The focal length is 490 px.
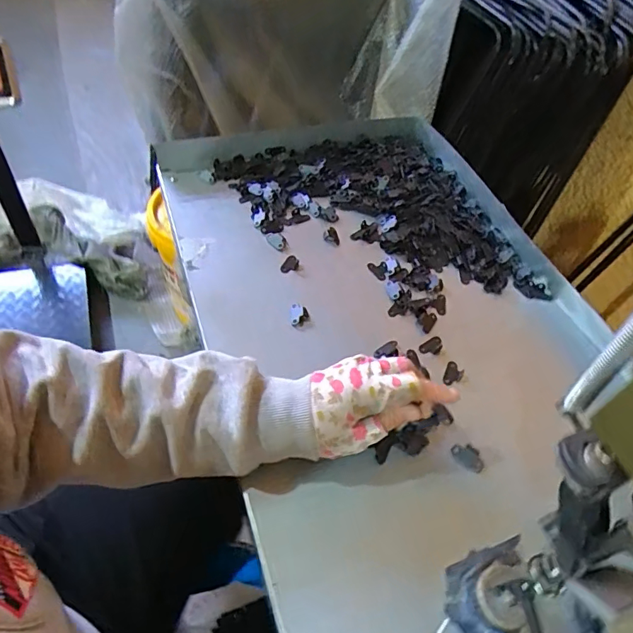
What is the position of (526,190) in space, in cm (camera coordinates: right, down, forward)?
(50.4, -30.3, 117.8)

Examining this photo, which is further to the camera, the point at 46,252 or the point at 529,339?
the point at 46,252

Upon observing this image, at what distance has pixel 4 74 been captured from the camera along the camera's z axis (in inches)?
44.68

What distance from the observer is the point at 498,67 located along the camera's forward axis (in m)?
1.01

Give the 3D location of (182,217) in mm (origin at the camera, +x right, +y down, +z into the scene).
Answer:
(-166, -122, 610)

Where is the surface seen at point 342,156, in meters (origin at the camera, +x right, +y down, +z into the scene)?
(0.037, -0.228, 0.697)

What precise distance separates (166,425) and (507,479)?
28.6 cm

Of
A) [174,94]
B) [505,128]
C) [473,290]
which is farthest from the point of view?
[174,94]

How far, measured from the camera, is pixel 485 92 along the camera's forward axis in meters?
1.04

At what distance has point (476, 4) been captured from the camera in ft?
3.37

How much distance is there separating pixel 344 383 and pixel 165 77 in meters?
1.09

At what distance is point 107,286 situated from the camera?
1490 millimetres

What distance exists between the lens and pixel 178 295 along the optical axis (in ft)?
4.88

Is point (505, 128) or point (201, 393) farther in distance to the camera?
point (505, 128)

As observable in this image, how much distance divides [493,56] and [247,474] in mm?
1004

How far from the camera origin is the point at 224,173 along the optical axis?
0.66m

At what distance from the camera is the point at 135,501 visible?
0.59m

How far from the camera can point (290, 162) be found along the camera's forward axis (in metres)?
0.68

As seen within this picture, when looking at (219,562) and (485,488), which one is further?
(219,562)

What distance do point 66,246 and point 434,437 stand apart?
1474mm

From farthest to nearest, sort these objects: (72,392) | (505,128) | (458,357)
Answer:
(505,128), (458,357), (72,392)

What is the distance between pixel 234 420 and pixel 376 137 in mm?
515

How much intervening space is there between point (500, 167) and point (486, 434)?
0.84m
